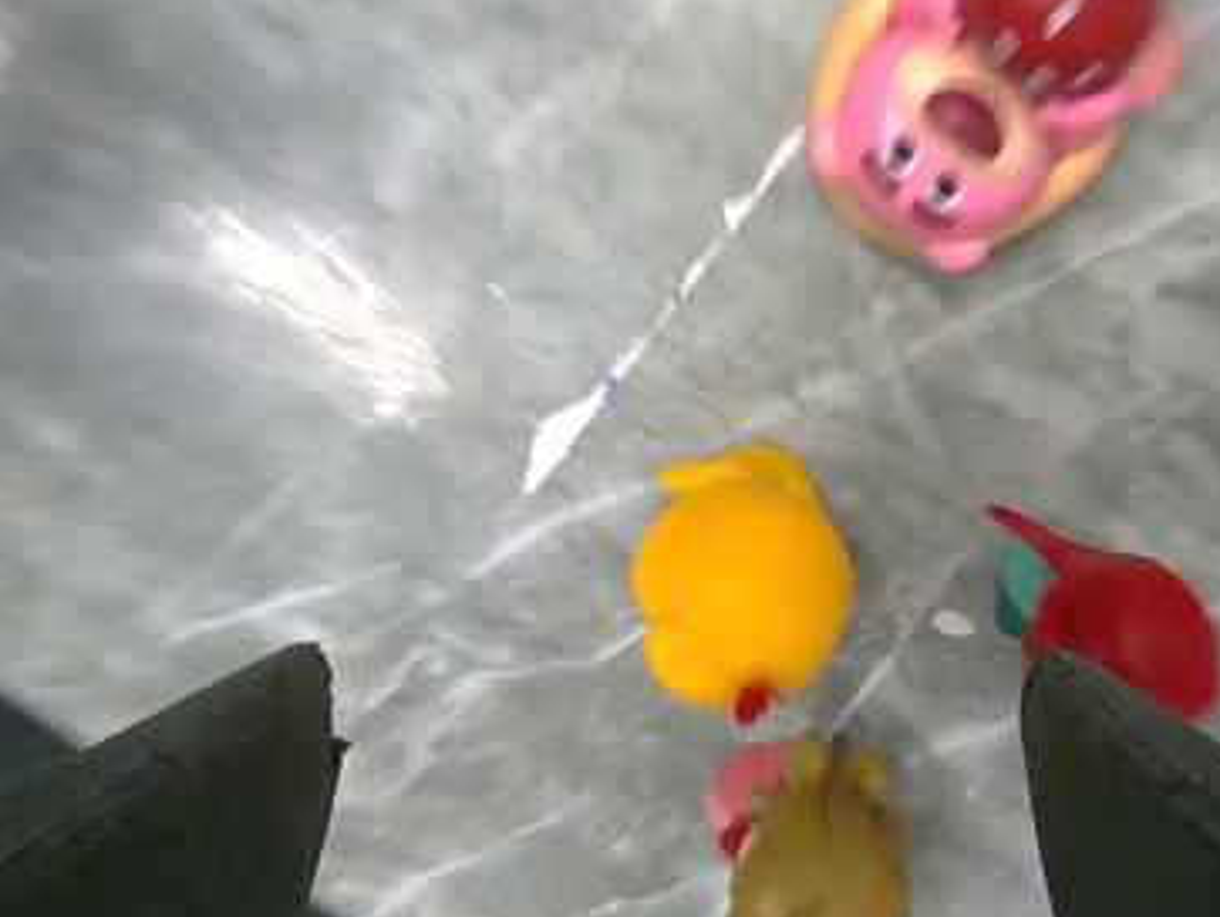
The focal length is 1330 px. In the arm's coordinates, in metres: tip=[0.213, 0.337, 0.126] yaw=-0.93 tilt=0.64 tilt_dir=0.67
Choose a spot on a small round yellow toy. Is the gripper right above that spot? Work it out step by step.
Small round yellow toy: at (739, 574)
Where the gripper would land: (704, 524)
Error right in the picture ≈ 0.005 m
Error up in the picture ≈ -0.006 m
Picture right, in the arm's axes = (cos(yaw), sin(yaw)) = (cos(-0.93), sin(-0.93)) = (0.598, -0.802)
Picture up, in the arm's axes = (-sin(yaw), cos(yaw)) = (0.802, 0.598)
Move = error right × picture right + error up × picture up = 0.005 × (0.598, -0.802) + (-0.006) × (0.802, 0.598) = (-0.002, -0.008) m
Target = tip + move = (0.213, 0.337) + (-0.002, -0.008) = (0.211, 0.329) m
Distance to move = √((-0.002)² + (-0.008)²) = 0.008 m
Lined up (within 0.02 m)? 0.008 < 0.02, so yes
